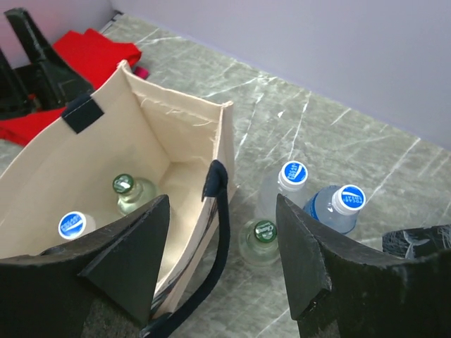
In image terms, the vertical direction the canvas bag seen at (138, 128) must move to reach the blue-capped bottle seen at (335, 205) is down.
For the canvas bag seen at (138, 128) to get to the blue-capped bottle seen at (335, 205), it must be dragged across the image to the right.
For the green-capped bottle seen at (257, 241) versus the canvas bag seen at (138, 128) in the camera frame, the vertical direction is down.
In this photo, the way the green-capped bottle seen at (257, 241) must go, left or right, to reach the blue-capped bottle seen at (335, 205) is right.
